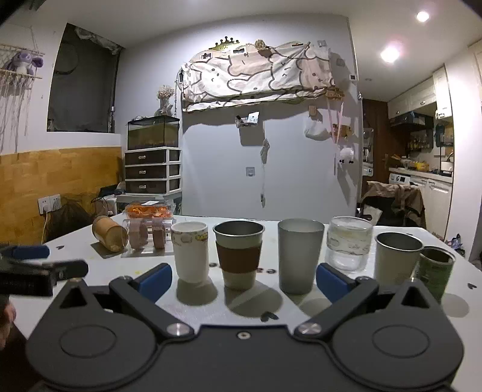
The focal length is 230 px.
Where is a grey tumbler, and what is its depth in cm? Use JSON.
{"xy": [299, 255], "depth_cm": 32.2}
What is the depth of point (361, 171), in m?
1.192
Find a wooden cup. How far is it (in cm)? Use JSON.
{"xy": [109, 237], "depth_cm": 45.9}
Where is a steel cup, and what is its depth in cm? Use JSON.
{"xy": [396, 258], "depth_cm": 25.3}
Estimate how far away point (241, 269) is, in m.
0.343
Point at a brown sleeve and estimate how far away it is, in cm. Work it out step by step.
Pixel: (239, 254)
Edge pixels: (218, 257), (259, 259)
Size in the image = √((259 − 218)² + (259 − 257)²) = 41 px
Actual size ≈ 6.4 cm
Distance = focal length × actual size ÷ size in the image = 230 × 6.4 ÷ 41 = 35.9 cm
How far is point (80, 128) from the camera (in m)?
1.153
